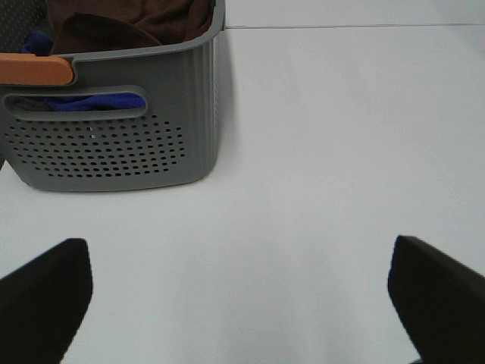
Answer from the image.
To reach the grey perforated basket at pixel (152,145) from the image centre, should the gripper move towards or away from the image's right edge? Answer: Away from
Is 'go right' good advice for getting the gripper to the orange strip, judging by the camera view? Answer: No
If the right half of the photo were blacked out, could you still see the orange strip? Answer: Yes
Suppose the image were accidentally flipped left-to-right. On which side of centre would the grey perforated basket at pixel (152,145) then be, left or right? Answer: Right
